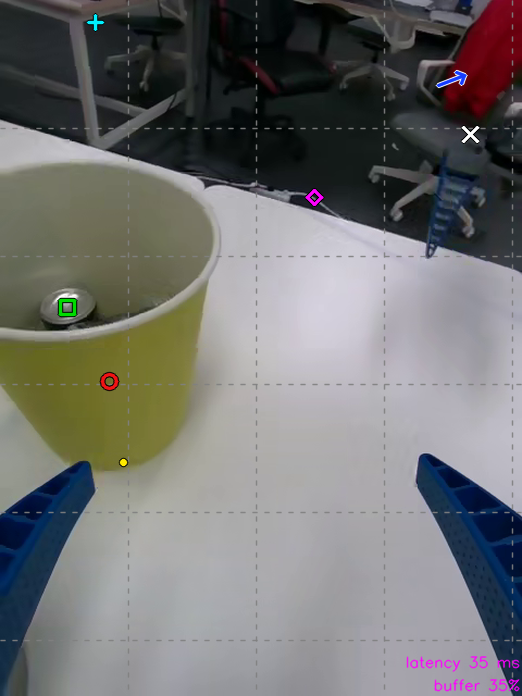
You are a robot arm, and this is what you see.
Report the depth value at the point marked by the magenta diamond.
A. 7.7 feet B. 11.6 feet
A. 7.7 feet
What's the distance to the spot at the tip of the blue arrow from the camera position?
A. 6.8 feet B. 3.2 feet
A. 6.8 feet
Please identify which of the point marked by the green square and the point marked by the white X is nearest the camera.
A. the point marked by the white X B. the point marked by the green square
B. the point marked by the green square
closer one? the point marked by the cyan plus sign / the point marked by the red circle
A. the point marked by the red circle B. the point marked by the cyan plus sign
A. the point marked by the red circle
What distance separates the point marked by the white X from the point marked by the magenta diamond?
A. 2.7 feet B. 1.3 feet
A. 2.7 feet
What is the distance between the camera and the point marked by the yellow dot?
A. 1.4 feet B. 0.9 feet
A. 1.4 feet
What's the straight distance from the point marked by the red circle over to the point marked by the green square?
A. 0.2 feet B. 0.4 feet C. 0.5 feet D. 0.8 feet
C. 0.5 feet
